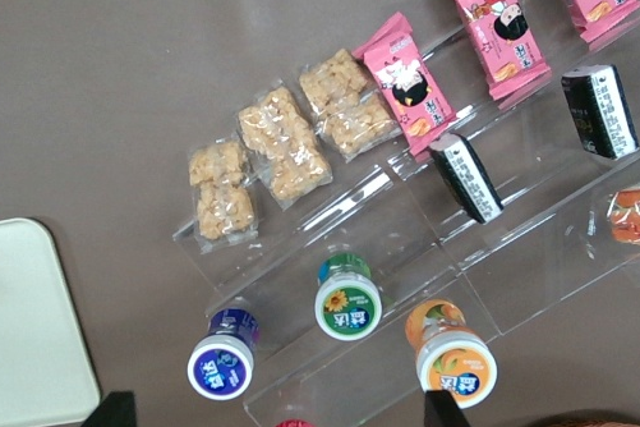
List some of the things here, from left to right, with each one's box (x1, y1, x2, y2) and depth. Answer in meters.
1. pink snack package: [353, 13, 456, 156], 0.469 m
2. black rectangular package: [429, 133, 503, 224], 0.403 m
3. black rectangular package: [561, 65, 639, 160], 0.396 m

